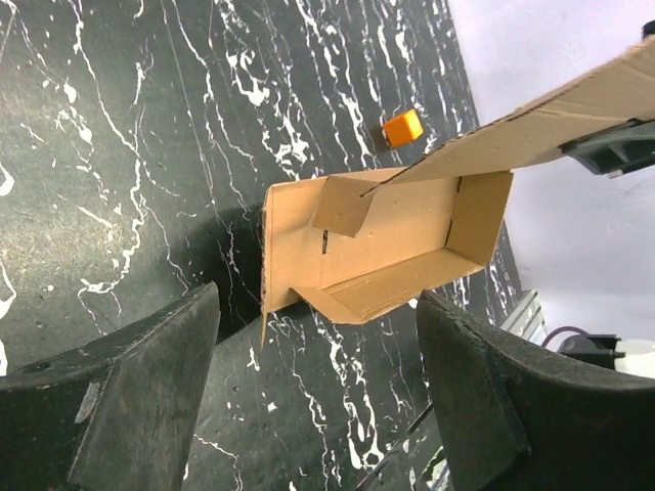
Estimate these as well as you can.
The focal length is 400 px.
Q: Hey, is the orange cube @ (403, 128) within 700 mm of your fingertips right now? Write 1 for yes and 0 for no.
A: 1
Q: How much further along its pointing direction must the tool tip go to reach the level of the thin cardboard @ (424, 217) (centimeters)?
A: Around 16.4 cm
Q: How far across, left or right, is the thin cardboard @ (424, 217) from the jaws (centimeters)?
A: 9.1 cm to the right
